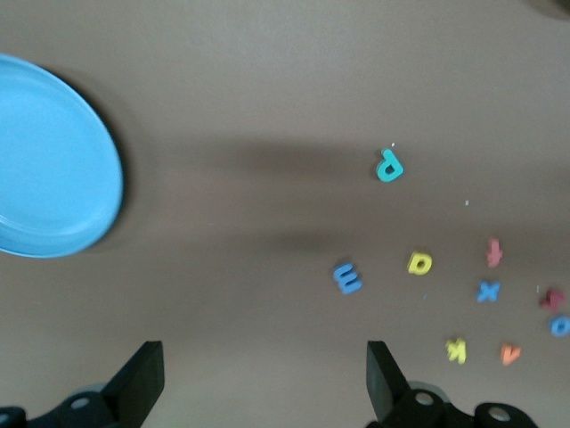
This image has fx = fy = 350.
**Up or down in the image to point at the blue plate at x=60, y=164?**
Up.

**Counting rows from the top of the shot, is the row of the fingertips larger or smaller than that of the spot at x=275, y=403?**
Smaller.

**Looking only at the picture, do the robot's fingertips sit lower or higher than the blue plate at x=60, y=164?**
Lower.

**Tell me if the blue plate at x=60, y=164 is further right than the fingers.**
No.

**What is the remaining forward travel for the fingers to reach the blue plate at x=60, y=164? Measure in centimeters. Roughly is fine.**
19 cm.

